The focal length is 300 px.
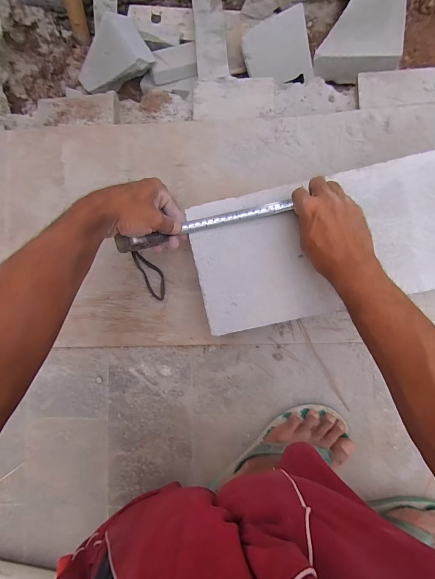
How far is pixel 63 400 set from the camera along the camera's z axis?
528 mm

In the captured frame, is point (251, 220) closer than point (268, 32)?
Yes

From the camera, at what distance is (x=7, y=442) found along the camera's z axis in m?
0.527

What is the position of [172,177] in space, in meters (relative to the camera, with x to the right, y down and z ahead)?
(-0.080, -0.198, 0.532)

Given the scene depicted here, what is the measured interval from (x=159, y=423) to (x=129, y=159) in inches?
18.38

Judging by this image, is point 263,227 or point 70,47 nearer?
point 263,227

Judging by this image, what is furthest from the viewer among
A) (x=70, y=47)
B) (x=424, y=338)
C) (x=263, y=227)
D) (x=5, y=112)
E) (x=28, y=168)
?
(x=70, y=47)

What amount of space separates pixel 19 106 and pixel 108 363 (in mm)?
668

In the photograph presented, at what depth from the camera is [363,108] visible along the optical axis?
508mm

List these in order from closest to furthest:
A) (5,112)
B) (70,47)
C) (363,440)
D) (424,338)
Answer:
(424,338) < (363,440) < (5,112) < (70,47)

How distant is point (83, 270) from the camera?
0.331m

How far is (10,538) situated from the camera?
1.717 ft

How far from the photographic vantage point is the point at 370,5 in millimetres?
668

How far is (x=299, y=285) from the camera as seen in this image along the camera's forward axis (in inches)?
16.77

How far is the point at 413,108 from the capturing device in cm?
49.6

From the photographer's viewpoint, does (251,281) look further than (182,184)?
No

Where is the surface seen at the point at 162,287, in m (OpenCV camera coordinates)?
(-0.094, -0.004, 0.516)

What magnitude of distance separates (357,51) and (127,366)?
80.7cm

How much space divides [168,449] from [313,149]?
0.564 metres

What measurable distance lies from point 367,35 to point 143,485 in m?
1.003

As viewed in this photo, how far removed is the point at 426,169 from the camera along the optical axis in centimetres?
41.6

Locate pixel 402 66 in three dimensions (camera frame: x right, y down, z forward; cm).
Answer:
(44.0, -53.1, 72.0)

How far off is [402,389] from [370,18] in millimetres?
805
